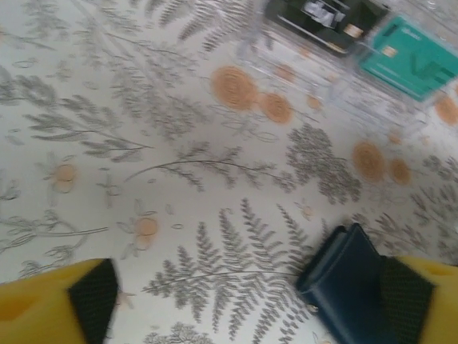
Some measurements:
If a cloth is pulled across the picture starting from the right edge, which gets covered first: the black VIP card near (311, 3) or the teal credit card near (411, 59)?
The teal credit card.
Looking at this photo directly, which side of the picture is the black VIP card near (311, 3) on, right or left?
Right.
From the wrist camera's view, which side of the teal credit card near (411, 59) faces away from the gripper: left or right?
Right.
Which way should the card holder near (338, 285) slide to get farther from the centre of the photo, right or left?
Right.
